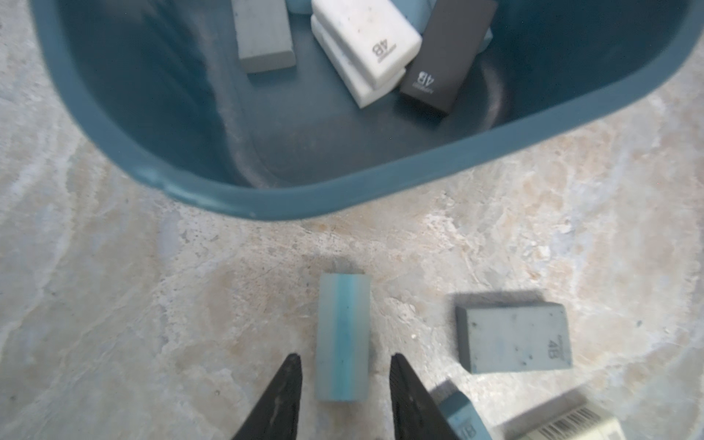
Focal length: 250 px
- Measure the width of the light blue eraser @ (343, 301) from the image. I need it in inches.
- Roughly 0.8 in
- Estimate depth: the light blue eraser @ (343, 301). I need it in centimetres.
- Roughly 9.8 cm
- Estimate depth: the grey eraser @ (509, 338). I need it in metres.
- Roughly 0.103 m
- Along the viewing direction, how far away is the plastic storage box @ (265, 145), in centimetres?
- Roughly 11.4 cm
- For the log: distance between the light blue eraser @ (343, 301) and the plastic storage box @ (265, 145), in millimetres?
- Roughly 74 mm
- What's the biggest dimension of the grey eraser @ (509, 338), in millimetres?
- Roughly 46 mm
